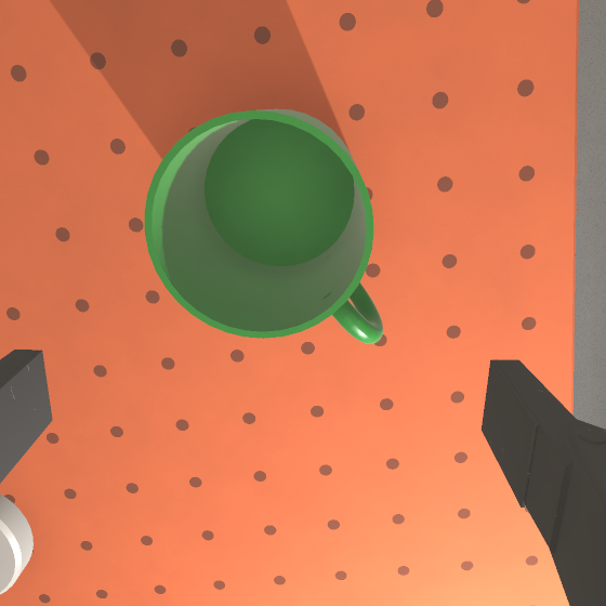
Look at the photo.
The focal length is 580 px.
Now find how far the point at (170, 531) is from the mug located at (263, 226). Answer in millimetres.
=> 234 millimetres.
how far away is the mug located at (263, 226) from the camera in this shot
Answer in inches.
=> 13.1 inches.
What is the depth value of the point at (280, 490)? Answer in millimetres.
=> 397 millimetres.
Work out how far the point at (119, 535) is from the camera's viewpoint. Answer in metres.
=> 0.415 metres.
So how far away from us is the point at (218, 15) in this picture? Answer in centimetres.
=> 30.2 centimetres.
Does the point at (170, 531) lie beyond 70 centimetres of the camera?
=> No.
